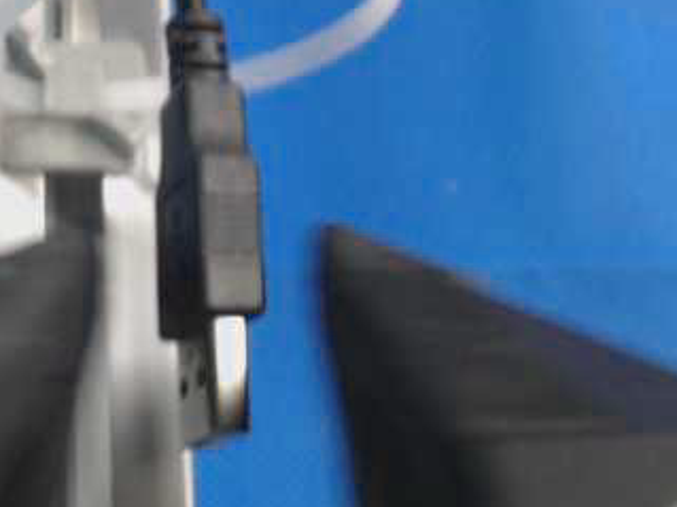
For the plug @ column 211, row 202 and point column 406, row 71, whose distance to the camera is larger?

point column 406, row 71

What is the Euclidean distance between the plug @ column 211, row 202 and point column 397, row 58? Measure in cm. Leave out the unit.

8.9

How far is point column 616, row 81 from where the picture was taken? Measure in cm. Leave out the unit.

25.0

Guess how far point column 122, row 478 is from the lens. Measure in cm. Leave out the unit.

17.8

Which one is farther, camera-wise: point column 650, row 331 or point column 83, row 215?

point column 650, row 331

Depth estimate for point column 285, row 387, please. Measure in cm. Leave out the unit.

21.4

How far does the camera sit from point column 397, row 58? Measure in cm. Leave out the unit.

24.4

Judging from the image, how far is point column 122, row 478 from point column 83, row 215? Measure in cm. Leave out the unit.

4.0

